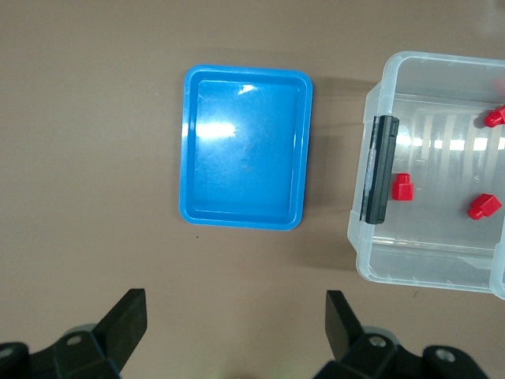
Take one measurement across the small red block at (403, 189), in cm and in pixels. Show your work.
True size ~ 5.9 cm
Endpoints: (403, 173), (403, 200)
Apparent size = 200 - 173 = 27 px
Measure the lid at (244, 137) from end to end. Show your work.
True size ~ 32.8 cm
Endpoints: (239, 226), (249, 68)
Apparent size = sqrt((249 - 239)**2 + (226 - 68)**2) = 158 px
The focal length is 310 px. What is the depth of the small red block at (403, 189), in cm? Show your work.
Depth = focal length * true size / apparent size = 310 * 5.9 / 27 = 67.7 cm
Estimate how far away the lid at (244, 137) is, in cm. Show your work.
Depth = focal length * true size / apparent size = 310 * 32.8 / 158 = 64.4 cm
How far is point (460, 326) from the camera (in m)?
0.712
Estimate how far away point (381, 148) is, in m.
0.495
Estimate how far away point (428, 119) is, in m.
0.650
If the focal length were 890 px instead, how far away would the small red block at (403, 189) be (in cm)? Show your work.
Depth = focal length * true size / apparent size = 890 * 5.9 / 27 = 194.5 cm
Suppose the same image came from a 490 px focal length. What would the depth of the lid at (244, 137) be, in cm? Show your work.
Depth = focal length * true size / apparent size = 490 * 32.8 / 158 = 101.7 cm
